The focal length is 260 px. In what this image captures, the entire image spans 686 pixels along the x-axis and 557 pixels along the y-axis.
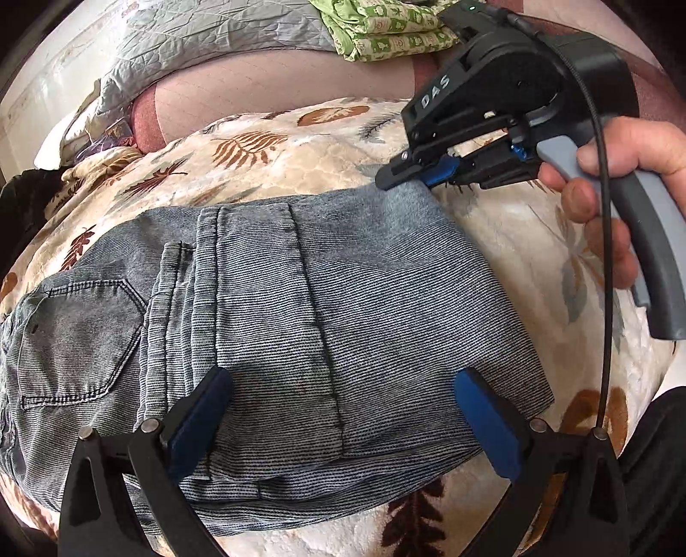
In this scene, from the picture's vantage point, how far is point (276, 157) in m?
0.254

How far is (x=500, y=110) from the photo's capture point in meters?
0.092

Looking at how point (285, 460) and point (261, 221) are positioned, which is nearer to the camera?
point (285, 460)

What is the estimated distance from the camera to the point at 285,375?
0.353 feet

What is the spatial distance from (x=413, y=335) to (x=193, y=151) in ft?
1.401

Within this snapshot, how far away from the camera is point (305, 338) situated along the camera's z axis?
11.8cm

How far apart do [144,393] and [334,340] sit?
10.6 cm

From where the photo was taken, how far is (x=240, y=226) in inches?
5.92

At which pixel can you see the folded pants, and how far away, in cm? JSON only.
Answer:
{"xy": [300, 300], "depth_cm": 12.8}

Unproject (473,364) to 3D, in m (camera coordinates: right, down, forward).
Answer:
(0.060, 0.032, 0.107)

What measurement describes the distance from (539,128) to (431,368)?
0.453 ft

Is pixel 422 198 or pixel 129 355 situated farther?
pixel 422 198

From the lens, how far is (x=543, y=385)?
93mm

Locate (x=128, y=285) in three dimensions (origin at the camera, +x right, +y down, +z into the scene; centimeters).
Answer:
(-15.8, -0.7, 14.8)

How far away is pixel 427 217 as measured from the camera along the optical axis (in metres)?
0.153

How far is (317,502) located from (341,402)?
43 mm

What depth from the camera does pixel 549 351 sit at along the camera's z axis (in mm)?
117

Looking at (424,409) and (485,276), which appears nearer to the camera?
(424,409)
